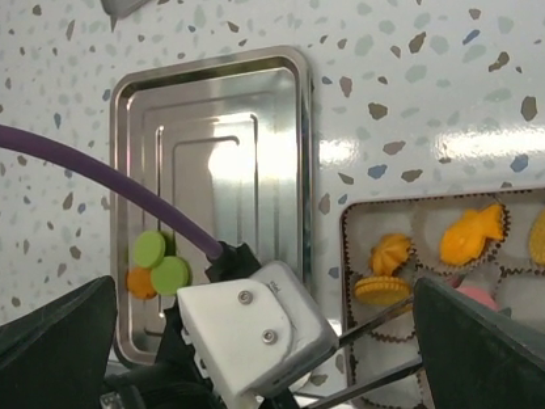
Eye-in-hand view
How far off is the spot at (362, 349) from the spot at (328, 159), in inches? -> 7.2
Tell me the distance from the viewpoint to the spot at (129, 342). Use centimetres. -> 60.6
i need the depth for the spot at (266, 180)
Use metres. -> 0.534
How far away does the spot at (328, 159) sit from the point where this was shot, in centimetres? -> 50.5
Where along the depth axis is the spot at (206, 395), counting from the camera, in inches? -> 9.3
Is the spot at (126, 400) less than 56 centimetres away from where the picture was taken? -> Yes.
